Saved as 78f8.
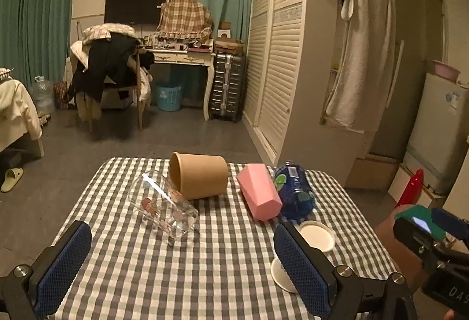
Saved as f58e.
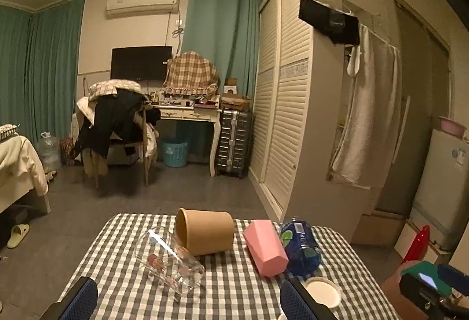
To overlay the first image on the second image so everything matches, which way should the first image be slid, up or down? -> down
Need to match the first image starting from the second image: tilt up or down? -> down
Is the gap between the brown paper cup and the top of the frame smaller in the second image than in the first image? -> no
